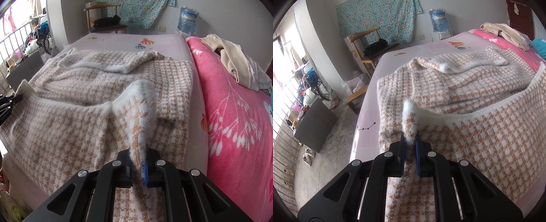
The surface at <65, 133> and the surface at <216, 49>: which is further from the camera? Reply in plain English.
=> The surface at <216, 49>, it's more distant.
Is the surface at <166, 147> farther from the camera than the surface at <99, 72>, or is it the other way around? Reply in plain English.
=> The surface at <99, 72> is the more distant one.
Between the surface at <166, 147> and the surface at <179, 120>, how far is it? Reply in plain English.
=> Around 1.7 in.
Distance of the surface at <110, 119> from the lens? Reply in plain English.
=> Roughly 6.0 in from the viewpoint.
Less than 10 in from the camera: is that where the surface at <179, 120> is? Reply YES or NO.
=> YES
